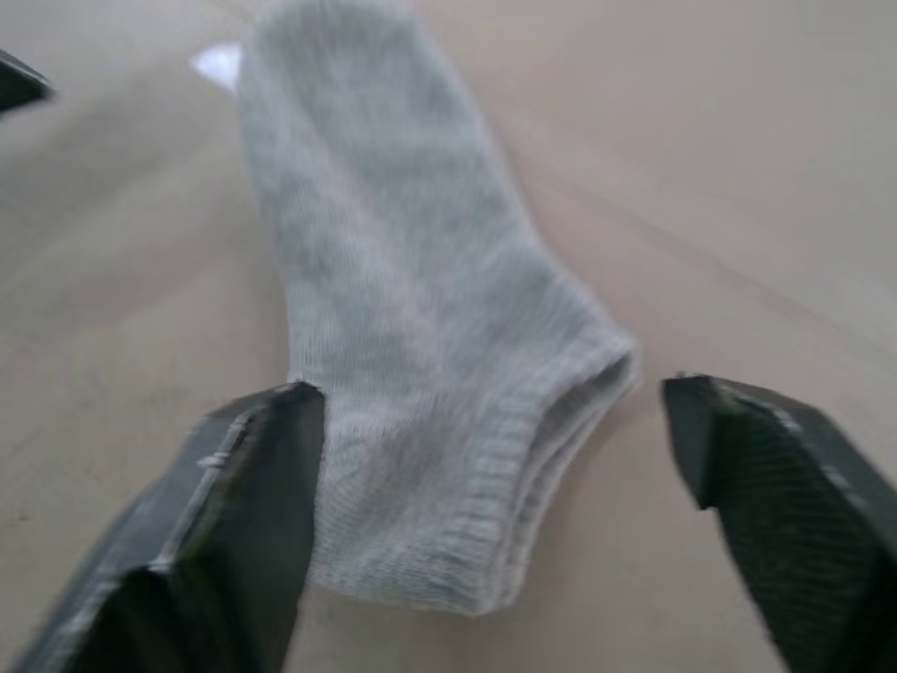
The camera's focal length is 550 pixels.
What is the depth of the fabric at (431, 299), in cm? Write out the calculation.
True span ≈ 8.4 cm
Opposite edges: (288, 323), (569, 278)
Span in the image = sqrt((569 - 288)^2 + (323 - 278)^2) = 285 px
Distance = focal length * true span / span in the image = 550 * 8.4 / 285 = 16.2 cm
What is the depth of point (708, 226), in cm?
15.7
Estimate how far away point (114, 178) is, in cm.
20.8
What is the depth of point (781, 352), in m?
0.13
